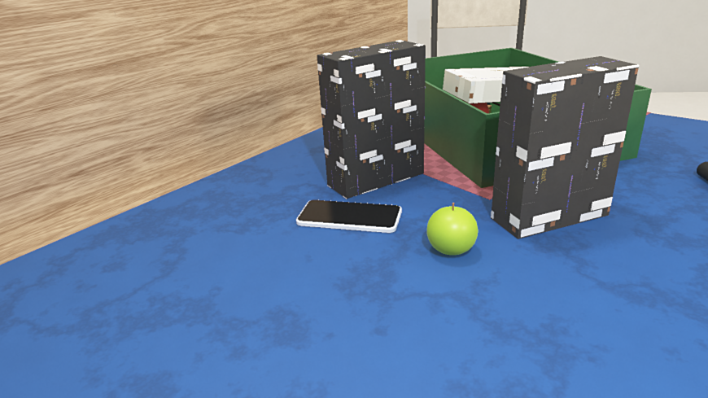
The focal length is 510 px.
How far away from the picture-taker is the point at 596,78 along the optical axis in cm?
60.3

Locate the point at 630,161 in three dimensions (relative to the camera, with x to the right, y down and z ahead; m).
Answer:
(0.469, -0.064, 0.869)

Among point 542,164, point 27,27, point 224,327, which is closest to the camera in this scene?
point 224,327

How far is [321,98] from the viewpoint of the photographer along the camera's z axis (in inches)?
30.32

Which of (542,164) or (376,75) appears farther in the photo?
(376,75)

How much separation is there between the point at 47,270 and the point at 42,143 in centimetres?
20.5

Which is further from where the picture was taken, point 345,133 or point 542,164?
point 345,133

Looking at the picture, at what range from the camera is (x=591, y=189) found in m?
0.68

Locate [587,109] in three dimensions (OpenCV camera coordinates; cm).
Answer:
(28.2, -10.8, 61.8)

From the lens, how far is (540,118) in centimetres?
59.9

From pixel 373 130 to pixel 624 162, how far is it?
0.44 m

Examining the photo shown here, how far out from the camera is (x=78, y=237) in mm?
733

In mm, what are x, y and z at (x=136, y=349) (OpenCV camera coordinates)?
(-223, 154, 521)

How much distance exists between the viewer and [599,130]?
25.16 inches

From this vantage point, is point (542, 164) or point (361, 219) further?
point (361, 219)

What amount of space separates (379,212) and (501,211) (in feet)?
0.55

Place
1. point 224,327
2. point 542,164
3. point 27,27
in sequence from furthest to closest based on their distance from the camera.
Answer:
point 27,27, point 542,164, point 224,327

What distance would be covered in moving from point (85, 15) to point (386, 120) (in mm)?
471

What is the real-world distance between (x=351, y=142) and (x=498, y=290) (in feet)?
1.02

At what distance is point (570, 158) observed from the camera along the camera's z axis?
641 millimetres

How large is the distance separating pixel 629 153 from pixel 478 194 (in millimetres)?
296

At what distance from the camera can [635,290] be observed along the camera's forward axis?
56.5 centimetres

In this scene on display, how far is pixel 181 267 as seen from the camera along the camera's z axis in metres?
0.65
